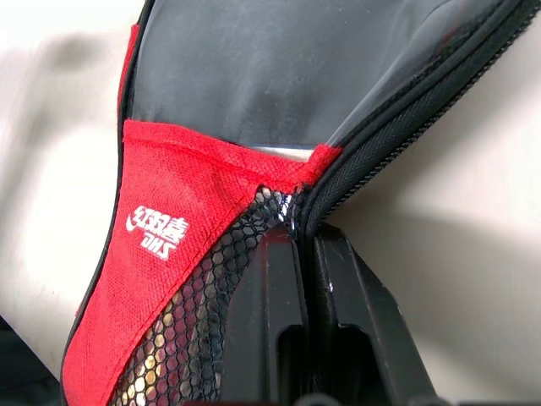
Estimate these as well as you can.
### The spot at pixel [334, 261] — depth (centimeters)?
7.2 cm

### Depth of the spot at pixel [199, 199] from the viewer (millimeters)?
108 mm

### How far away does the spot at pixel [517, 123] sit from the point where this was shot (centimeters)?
8.2 cm

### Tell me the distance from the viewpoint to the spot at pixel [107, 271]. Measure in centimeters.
13.5 cm

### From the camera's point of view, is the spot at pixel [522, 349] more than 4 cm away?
Yes

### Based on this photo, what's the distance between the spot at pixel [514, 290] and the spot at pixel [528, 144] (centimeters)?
3.6 cm

